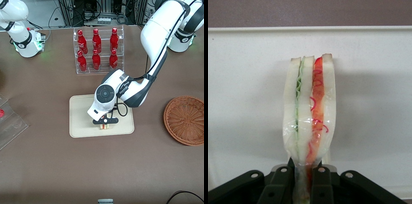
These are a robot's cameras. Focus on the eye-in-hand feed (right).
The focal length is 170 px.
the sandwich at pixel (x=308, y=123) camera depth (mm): 135
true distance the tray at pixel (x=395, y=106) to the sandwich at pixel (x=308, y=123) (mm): 152
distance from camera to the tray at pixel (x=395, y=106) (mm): 226
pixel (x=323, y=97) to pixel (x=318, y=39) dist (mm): 95
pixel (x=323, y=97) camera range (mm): 145
